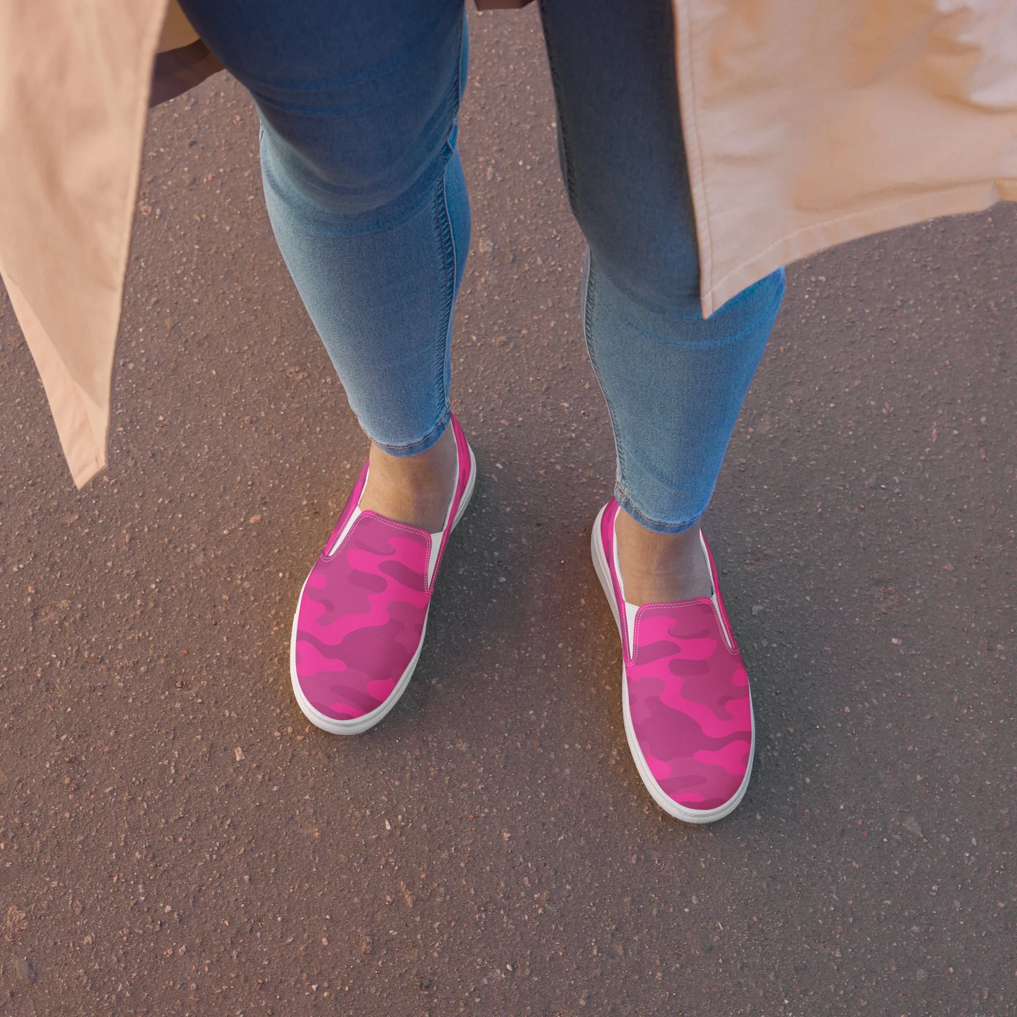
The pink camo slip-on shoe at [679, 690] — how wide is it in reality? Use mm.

93 mm

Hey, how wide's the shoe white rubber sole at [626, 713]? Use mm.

92 mm

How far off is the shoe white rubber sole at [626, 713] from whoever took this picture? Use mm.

930 mm

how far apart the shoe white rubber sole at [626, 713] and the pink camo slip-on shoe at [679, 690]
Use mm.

45 mm

